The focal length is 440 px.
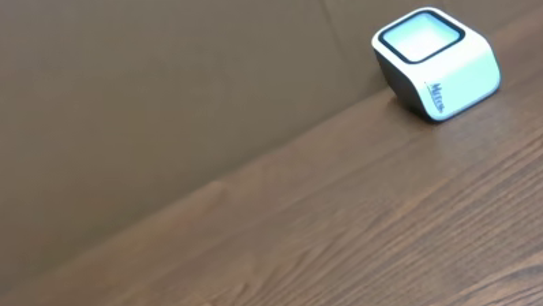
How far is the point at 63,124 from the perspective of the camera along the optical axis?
0.588 metres

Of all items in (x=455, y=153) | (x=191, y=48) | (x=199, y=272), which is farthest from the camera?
(x=191, y=48)

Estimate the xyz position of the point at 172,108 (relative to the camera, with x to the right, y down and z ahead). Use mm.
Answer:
(-131, -58, 599)

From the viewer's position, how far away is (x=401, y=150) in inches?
18.23

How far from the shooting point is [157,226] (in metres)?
0.588

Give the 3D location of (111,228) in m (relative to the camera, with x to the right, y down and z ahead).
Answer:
(-0.235, 0.112, 0.648)

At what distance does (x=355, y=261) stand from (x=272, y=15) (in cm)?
34.8

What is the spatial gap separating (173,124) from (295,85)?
0.173 meters

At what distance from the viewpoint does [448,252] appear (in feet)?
1.039

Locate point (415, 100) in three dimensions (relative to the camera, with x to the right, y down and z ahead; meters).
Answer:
(0.158, -0.057, 0.486)

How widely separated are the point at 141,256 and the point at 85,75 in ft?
0.778

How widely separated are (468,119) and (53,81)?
0.493 meters

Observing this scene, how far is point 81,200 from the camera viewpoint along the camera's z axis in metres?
0.627

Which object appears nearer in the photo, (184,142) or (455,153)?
(455,153)

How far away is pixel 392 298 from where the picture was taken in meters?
0.304

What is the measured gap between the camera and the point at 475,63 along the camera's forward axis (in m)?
0.457

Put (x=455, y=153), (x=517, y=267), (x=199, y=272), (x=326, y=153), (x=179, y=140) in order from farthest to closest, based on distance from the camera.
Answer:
(x=179, y=140)
(x=326, y=153)
(x=199, y=272)
(x=455, y=153)
(x=517, y=267)

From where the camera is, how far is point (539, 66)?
0.478 m

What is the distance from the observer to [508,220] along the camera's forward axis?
0.315 m

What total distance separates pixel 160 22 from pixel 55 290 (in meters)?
0.368

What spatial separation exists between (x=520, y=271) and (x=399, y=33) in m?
0.318

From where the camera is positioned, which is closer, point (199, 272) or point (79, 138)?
point (199, 272)

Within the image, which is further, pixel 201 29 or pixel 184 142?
pixel 184 142
